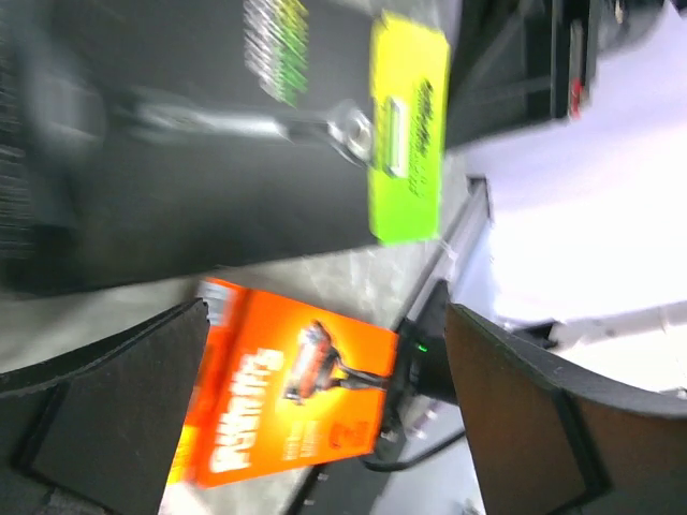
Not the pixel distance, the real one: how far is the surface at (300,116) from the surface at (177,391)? About 9.7 centimetres
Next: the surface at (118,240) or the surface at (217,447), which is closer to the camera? The surface at (118,240)
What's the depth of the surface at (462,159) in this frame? About 51.9 centimetres
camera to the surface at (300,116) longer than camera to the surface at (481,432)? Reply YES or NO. YES
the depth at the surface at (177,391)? About 12.2 centimetres
